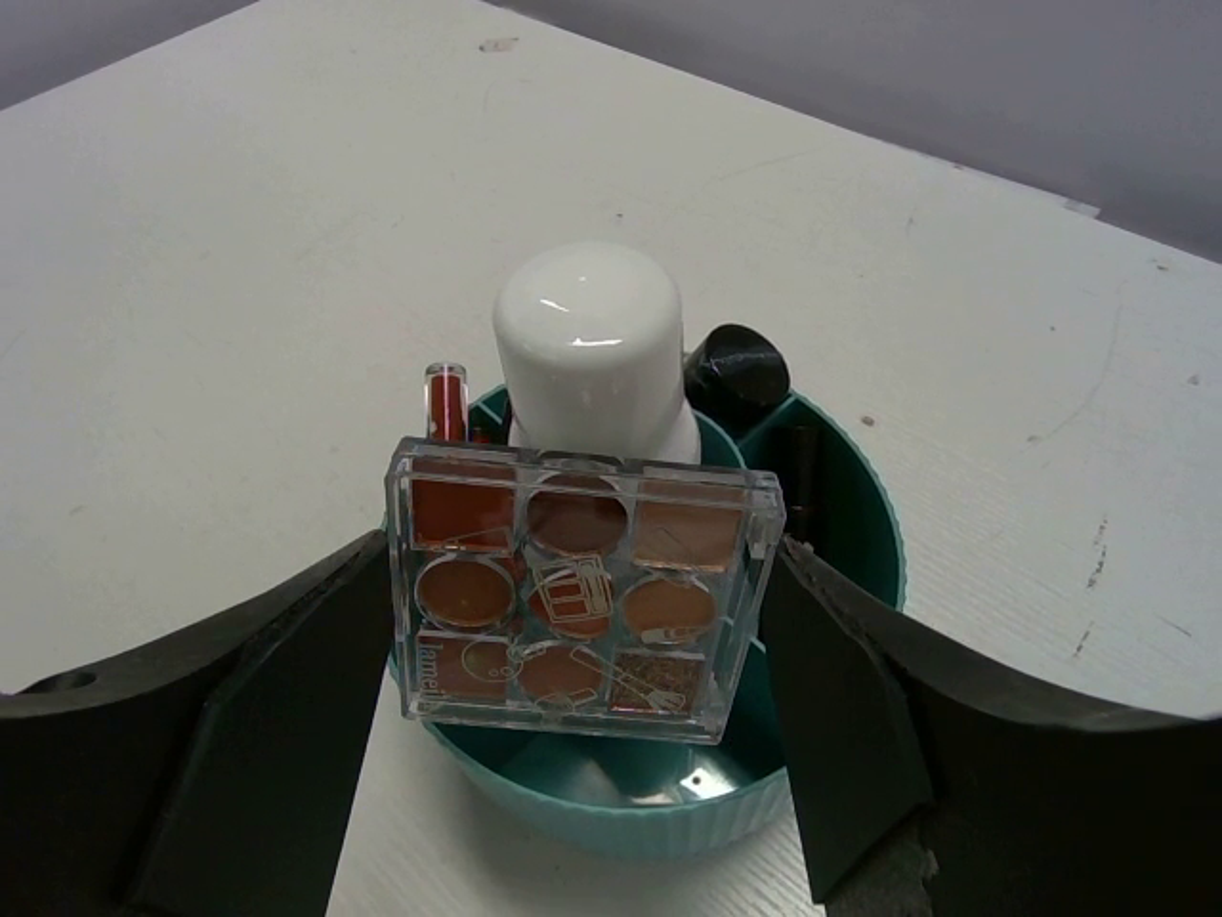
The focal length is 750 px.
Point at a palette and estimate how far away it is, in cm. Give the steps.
Position in the image: (579, 593)
Edges: (393, 577), (756, 611)
Size in the image = √((756 - 393)² + (611 - 577)²) = 365 px
Actual size ≈ 6.9 cm
Depth = focal length × actual size / size in the image = 750 × 6.9 / 365 = 14.2 cm
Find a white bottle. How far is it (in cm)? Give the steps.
Position in the image: (587, 319)
Edges: (505, 371), (679, 347)
Size in the image = √((679 - 505)² + (371 - 347)²) = 176 px
Actual size ≈ 3.3 cm
Depth = focal length × actual size / size in the image = 750 × 3.3 / 176 = 14.1 cm
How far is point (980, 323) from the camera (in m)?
0.388
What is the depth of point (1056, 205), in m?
0.445
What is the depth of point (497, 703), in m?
0.155
